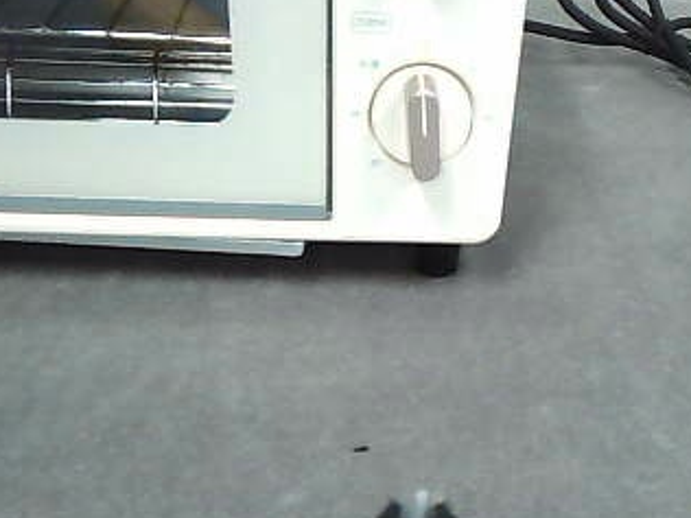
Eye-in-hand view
Of the spot at pixel (x=560, y=377) and the spot at pixel (x=541, y=248), the one farther from the camera is the spot at pixel (x=541, y=248).
Relative to the camera, the spot at pixel (x=567, y=374) sits at a depth of 348 mm.
The z-distance from the camera to the spot at pixel (x=593, y=86) is 602 mm.
